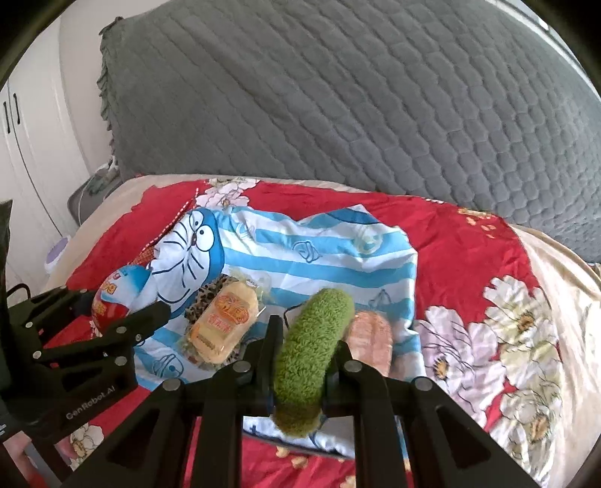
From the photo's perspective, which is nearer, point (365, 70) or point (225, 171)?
point (365, 70)

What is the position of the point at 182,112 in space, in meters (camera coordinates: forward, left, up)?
(0.412, 0.274, 0.358)

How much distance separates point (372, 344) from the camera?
16.7 cm

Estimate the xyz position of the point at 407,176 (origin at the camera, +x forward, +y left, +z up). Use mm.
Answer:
(410, -222, 176)

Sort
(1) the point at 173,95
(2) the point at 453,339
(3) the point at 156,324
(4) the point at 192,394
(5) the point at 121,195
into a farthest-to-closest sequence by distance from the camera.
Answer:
(5) the point at 121,195, (1) the point at 173,95, (2) the point at 453,339, (3) the point at 156,324, (4) the point at 192,394

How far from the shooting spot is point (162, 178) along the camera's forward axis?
49.6 cm

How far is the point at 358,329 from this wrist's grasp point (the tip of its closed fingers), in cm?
7.1

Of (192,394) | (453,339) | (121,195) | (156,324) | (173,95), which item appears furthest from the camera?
(121,195)

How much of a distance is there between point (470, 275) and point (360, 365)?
0.869ft

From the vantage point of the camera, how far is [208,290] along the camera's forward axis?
0.243m

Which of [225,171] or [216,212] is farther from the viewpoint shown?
[225,171]

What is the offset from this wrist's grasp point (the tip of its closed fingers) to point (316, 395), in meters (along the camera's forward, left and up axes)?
(-0.059, -0.005, -0.009)

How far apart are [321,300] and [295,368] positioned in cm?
3.3

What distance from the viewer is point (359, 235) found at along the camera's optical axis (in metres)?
0.245

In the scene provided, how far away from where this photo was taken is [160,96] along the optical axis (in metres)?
0.384

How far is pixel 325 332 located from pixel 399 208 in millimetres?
310

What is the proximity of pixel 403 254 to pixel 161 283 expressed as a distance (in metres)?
0.287

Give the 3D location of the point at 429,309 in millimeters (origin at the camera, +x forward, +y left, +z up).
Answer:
(229, -150, -53)

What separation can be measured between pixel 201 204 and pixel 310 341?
1.237ft

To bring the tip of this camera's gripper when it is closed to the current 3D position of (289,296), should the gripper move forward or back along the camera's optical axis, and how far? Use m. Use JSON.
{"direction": "forward", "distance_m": 0.130}

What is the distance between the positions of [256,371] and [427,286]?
0.244 m

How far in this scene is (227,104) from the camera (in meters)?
0.393

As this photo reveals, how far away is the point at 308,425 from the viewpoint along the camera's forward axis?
69mm

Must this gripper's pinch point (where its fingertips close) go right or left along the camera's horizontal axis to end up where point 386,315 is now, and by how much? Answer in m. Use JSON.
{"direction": "right", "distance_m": 0.087}

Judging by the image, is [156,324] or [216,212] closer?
[156,324]

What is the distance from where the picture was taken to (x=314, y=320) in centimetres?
8.7

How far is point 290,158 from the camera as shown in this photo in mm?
451
